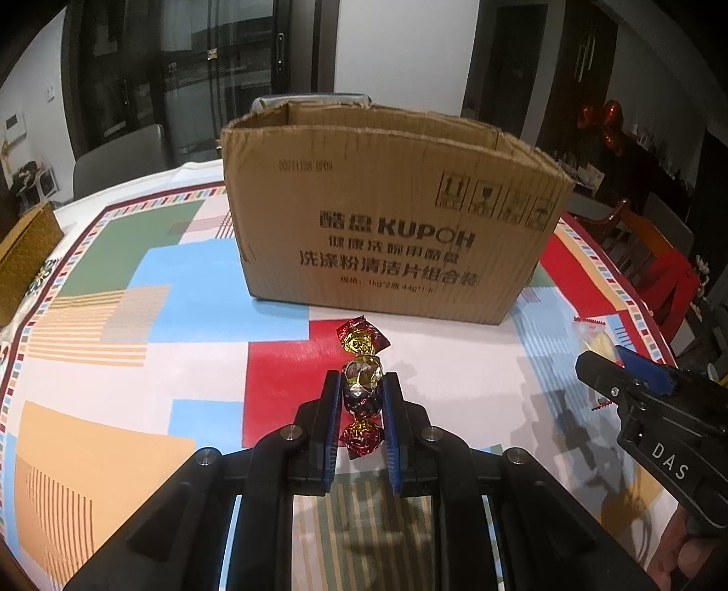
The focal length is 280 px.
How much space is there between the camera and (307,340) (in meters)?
0.221

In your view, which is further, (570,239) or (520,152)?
(570,239)

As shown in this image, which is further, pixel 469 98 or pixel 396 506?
pixel 469 98

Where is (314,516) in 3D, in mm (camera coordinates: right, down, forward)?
(-30, 134, 132)

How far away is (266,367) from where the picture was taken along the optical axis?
0.201m

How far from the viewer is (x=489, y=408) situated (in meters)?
0.190

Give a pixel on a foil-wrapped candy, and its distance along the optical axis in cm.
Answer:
(362, 387), 10.8 cm

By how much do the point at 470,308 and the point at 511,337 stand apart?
0.058m

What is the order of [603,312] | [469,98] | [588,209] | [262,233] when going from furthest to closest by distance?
[469,98]
[588,209]
[603,312]
[262,233]

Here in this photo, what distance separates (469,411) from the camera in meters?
0.189

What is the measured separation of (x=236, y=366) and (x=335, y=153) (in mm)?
167

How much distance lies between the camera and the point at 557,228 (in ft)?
1.374

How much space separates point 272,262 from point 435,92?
1274 mm

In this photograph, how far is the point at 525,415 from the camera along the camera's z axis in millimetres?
186

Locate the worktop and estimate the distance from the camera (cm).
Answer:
(134, 318), 21.7 cm

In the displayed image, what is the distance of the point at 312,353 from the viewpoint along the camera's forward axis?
0.698 feet

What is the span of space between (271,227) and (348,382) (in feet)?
0.415

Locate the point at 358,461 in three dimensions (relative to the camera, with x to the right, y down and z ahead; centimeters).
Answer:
(-0.3, 10.7, 16.0)

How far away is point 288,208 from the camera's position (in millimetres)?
174
